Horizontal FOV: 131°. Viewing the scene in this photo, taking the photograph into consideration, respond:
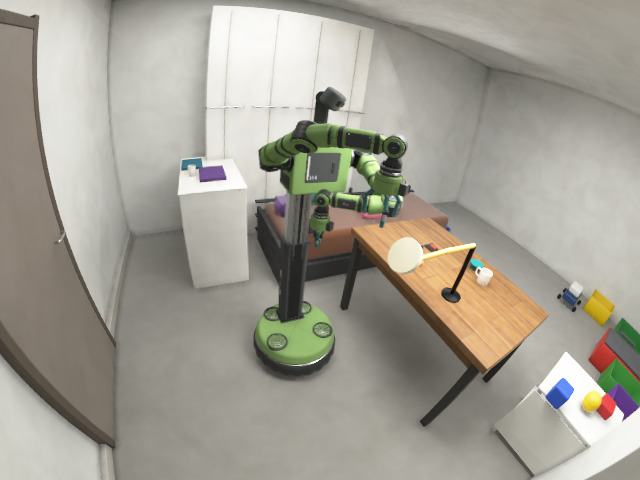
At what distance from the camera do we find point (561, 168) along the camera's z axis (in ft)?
9.738

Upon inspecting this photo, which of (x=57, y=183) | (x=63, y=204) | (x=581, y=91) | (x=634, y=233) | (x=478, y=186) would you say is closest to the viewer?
(x=57, y=183)

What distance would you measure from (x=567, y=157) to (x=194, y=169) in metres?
4.743

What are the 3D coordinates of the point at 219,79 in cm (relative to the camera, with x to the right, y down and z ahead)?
(-92.0, -146.9, 216.7)

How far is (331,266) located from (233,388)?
142.8 centimetres

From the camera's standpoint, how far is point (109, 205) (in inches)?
86.38

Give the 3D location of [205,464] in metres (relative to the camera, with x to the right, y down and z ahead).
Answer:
(-0.641, 1.256, 1.124)

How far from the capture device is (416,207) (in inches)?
125.58

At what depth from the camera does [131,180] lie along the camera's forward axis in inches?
100.38

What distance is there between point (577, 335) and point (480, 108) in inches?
155.95

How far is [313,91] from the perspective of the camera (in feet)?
8.503

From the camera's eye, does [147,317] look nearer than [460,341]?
No

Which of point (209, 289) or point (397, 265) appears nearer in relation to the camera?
point (397, 265)

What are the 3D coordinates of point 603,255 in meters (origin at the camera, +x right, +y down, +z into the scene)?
(3.968, 0.217, 2.486)

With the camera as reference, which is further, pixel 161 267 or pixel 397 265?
pixel 161 267

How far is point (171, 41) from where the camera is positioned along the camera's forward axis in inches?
78.31

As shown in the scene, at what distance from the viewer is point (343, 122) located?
292.8 centimetres

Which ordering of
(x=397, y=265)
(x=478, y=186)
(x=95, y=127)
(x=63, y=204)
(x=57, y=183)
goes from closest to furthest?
(x=397, y=265)
(x=57, y=183)
(x=63, y=204)
(x=95, y=127)
(x=478, y=186)

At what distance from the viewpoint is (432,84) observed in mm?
3451

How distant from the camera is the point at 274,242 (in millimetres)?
2424

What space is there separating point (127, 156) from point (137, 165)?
15.6cm

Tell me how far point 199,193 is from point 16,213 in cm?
131.7

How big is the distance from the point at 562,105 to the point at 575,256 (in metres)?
2.243
